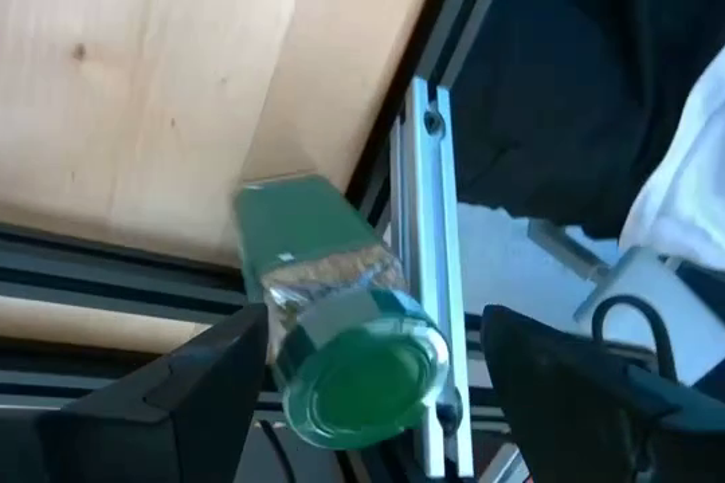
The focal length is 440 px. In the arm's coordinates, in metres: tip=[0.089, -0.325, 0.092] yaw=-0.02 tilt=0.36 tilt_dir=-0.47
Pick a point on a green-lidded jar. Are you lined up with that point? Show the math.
Green-lidded jar: pixel (339, 334)
Spot straight below the gripper: (362, 322)
Offset right in the picture ~ -0.008 m
Offset up in the picture ~ 0.003 m
Picture right, in the arm's axes = (cos(yaw), sin(yaw)) = (cos(-0.02), sin(-0.02)) = (1.000, -0.020)
Picture up, in the arm's axes = (-sin(yaw), cos(yaw)) = (0.020, 1.000)
Move = offset right * picture right + offset up * picture up = -0.008 * (1.000, -0.020) + 0.003 * (0.020, 1.000) = (-0.008, 0.003) m
Target = tip + move = (0.089, -0.325) + (-0.008, 0.003) = (0.081, -0.322) m
Distance to move = sqrt((-0.008)**2 + 0.003**2) = 0.009 m
Lined up (within 0.02 m)? 0.009 < 0.02, so yes
